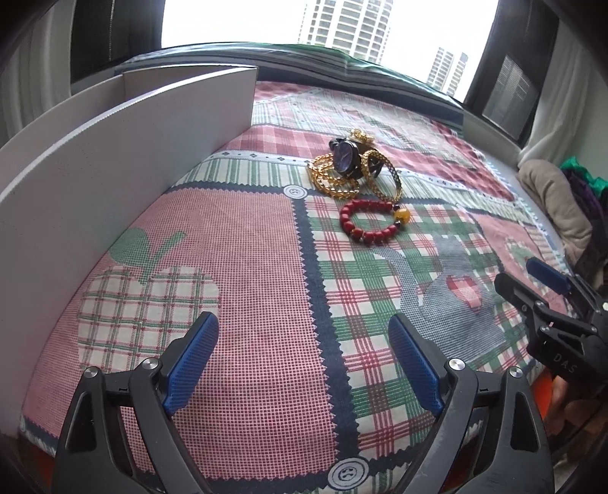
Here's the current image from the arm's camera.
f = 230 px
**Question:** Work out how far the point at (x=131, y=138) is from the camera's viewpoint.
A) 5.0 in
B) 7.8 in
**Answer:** A

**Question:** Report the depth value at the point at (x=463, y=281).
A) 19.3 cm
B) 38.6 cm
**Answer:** A

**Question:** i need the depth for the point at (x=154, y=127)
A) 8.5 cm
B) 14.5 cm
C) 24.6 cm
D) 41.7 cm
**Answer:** B

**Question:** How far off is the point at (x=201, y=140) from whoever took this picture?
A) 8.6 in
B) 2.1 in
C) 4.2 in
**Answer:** A

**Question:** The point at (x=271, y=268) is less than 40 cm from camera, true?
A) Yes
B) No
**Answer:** A

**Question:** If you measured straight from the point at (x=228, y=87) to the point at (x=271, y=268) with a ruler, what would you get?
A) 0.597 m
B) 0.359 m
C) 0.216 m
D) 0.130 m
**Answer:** C

